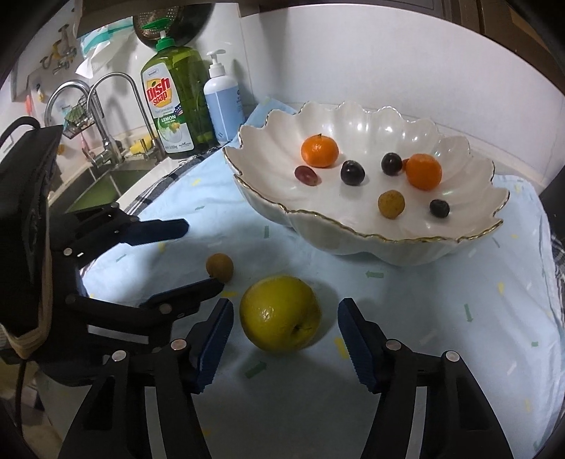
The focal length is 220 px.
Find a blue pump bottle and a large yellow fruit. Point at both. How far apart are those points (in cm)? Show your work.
Blue pump bottle: at (222, 95), depth ≈ 28.3 cm
Large yellow fruit: at (280, 314), depth ≈ 10.6 cm
Gap in the image plane ≈ 29.3 cm
Depth gap = 28.3 - 10.6 = 17.7 cm
Distance = √(gap in the image plane² + depth gap²) = √(29.3² + 17.7²) = 34.2 cm
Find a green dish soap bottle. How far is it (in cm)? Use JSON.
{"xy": [177, 98], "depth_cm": 26.8}
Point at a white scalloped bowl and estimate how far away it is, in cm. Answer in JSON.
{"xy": [406, 246], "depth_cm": 9.9}
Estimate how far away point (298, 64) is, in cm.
26.3
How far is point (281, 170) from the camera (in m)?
0.24
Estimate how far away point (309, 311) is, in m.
0.11
